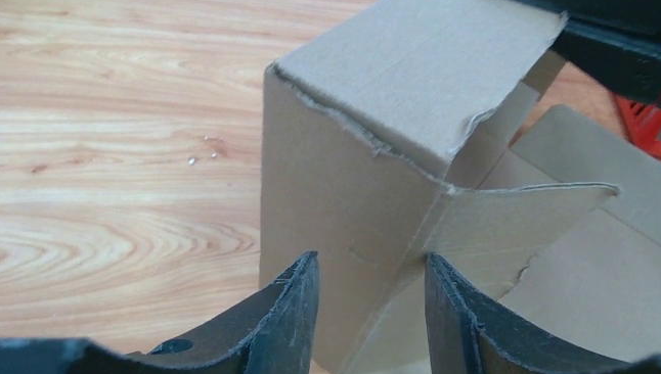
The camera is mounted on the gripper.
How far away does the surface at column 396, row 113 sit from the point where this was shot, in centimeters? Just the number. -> 12.1
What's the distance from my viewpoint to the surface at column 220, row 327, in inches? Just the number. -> 3.4
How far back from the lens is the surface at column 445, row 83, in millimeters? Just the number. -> 131
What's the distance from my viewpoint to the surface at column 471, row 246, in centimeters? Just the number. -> 15.5
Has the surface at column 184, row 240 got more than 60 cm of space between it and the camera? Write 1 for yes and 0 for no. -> 0
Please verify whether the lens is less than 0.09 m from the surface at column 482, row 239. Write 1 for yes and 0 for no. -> 0
